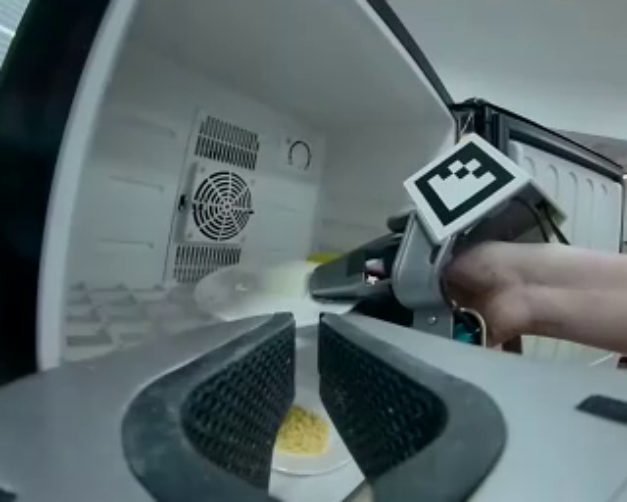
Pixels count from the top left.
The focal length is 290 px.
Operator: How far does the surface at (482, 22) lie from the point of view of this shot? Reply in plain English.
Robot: I'd estimate 83.2 in.
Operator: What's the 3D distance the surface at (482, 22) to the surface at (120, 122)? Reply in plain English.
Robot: It's about 132.3 in.
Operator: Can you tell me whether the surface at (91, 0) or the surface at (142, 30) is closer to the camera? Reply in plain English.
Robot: The surface at (91, 0), I think.
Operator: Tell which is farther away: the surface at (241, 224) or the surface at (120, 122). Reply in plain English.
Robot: The farther one is the surface at (241, 224).
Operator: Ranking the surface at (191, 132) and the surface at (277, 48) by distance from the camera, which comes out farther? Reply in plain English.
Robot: Probably the surface at (191, 132).
